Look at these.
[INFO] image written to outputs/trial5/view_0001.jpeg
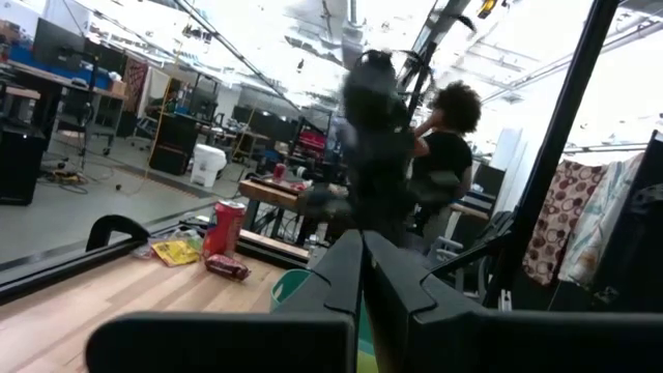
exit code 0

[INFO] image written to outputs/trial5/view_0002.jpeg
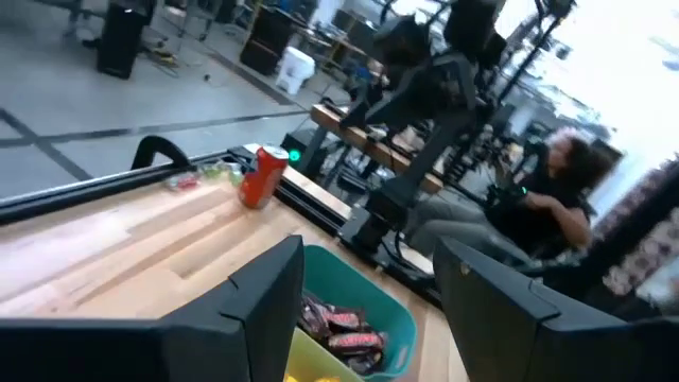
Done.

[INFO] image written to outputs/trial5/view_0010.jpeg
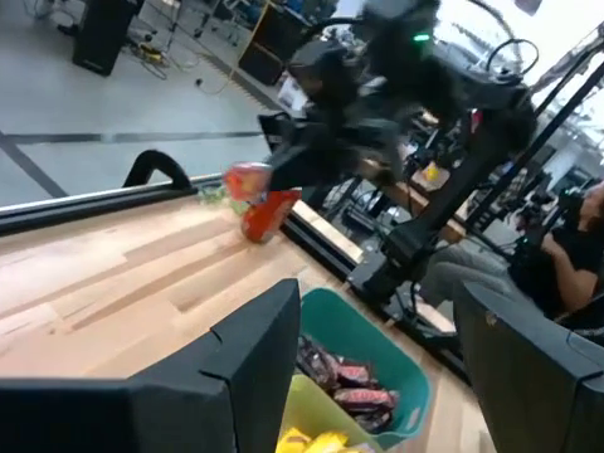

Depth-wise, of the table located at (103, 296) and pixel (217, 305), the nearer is the table located at (103, 296).
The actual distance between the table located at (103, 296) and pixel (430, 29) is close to 0.44 m.
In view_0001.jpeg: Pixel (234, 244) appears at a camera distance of 0.70 m.
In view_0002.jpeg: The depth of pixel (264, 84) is 5.20 m.
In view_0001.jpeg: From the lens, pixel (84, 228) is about 2.67 m away.
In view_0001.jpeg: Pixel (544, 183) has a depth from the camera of 0.72 m.
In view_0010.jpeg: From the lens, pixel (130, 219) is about 0.61 m away.
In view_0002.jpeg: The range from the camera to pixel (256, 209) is 0.69 m.
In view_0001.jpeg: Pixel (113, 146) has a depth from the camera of 5.42 m.
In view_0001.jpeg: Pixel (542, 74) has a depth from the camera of 4.18 m.
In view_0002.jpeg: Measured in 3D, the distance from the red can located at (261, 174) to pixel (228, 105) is 3.40 m.
